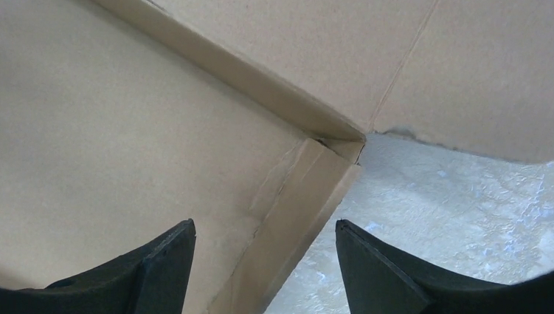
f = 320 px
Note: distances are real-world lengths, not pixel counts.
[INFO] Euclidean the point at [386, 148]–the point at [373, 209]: 37 mm
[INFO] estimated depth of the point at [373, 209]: 191 mm
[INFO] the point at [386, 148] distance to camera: 184 mm
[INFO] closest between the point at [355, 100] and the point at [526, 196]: the point at [355, 100]
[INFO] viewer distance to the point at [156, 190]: 178 mm
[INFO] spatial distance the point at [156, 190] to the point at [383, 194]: 131 mm
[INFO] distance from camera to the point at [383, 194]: 189 mm
